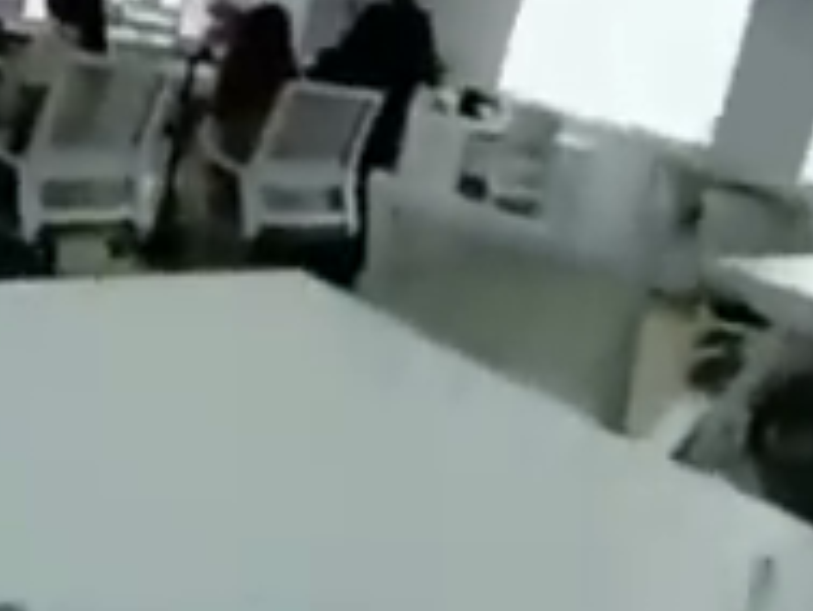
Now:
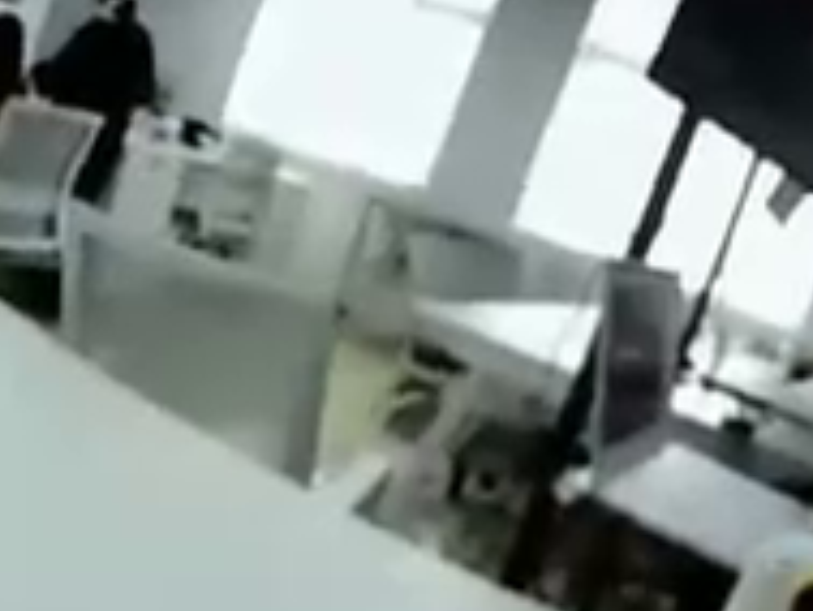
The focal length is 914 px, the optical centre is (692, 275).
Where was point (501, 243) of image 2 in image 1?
[785, 198]
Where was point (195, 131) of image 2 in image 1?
[474, 102]
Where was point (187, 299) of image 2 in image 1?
[489, 262]
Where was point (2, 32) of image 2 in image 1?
[267, 21]
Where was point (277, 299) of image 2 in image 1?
[579, 259]
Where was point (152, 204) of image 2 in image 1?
[439, 174]
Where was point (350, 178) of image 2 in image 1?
[635, 139]
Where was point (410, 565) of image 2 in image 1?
[732, 511]
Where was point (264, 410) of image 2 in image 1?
[579, 364]
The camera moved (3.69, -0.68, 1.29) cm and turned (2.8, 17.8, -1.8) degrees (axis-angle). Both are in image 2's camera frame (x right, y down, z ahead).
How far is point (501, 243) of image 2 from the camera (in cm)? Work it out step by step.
Same point in image 1: (785, 198)
Lens distortion: small
With the camera's turn undone = (785, 198) rotated by (-2.8, -17.8, 1.8) degrees = (500, 241)
Parallax in y = 241 - 243 = -2 px, too small to triangulate
Estimated depth ≈ 455.1 cm
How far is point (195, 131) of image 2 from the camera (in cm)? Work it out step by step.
Same point in image 1: (474, 102)
Lens distortion: too large to triangulate
Estimated depth ≈ 413.0 cm
